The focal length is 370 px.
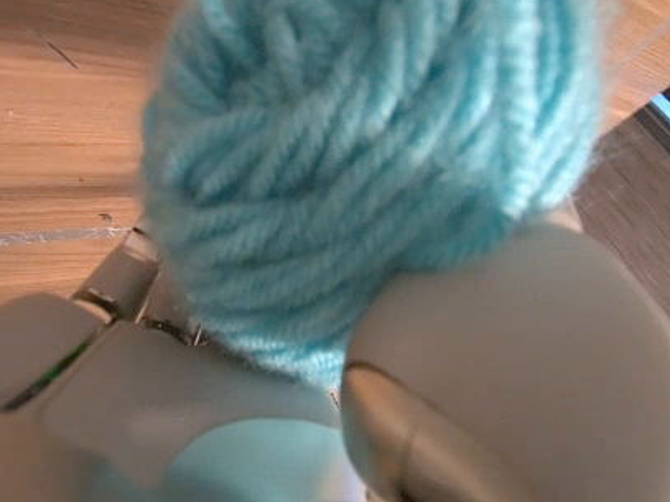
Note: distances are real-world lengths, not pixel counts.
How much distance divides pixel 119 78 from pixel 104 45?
0.025 metres

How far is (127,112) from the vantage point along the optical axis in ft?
0.885

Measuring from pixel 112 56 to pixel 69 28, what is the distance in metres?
0.029

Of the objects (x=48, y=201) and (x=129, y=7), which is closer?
(x=129, y=7)

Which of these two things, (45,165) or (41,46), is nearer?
(41,46)

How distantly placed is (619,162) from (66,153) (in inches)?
77.71

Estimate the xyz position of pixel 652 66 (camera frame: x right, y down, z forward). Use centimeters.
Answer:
(44.3, -24.3, 62.0)

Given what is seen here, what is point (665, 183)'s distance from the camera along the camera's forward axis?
167.1cm

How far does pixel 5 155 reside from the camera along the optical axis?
0.807ft

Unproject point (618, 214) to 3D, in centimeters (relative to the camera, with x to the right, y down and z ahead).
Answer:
(110.4, -13.0, 169.6)

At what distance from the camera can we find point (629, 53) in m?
0.555

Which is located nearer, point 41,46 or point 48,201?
point 41,46

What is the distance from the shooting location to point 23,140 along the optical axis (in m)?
0.245

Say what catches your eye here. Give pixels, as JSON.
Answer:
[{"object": "yarn", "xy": [362, 134]}]

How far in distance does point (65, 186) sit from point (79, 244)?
0.091 meters

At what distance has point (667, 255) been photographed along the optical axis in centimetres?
165.8

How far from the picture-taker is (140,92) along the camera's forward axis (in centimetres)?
26.2

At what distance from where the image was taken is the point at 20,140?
0.243 metres
